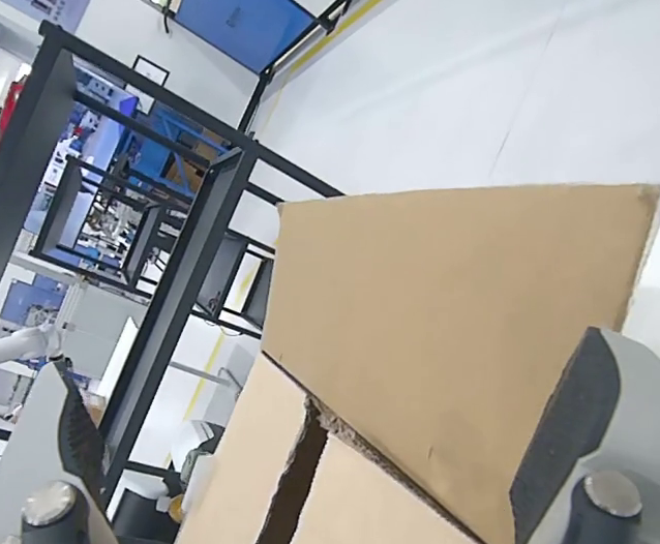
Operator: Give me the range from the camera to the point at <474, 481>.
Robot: 16.3 cm
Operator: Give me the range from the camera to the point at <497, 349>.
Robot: 16.2 cm
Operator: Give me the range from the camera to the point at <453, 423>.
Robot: 17.6 cm
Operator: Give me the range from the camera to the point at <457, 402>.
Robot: 17.6 cm
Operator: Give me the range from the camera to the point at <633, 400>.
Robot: 7.8 cm
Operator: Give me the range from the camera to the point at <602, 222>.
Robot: 13.7 cm
